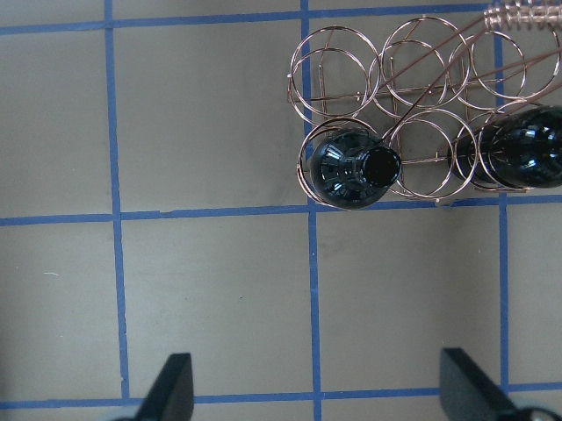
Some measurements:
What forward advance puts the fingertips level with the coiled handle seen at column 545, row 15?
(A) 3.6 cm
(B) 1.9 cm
A
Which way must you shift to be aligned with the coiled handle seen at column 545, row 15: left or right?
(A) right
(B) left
A
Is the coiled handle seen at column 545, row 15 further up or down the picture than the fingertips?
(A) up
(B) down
A
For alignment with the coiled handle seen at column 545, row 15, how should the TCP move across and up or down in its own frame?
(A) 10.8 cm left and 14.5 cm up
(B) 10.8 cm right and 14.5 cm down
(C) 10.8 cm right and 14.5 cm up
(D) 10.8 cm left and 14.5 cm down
C
